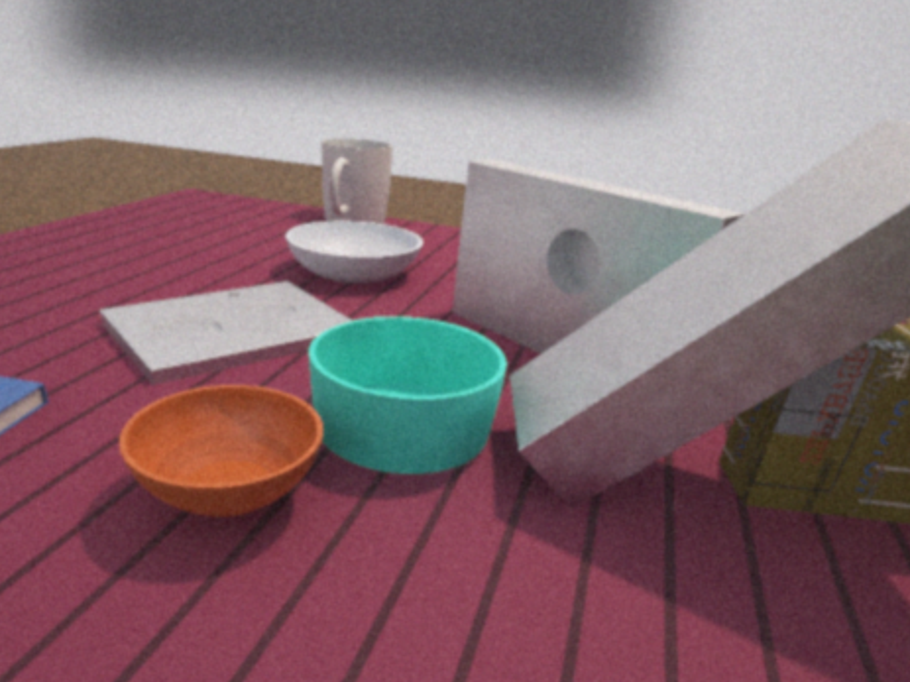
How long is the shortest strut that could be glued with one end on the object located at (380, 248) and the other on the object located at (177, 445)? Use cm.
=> 26.3 cm.
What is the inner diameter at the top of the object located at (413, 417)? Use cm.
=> 10.6 cm.
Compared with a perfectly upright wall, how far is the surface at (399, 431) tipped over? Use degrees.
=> 4°.
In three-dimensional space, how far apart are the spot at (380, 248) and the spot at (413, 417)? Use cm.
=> 39.9 cm.
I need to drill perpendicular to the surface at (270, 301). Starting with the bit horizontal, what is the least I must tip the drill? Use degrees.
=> 85°.
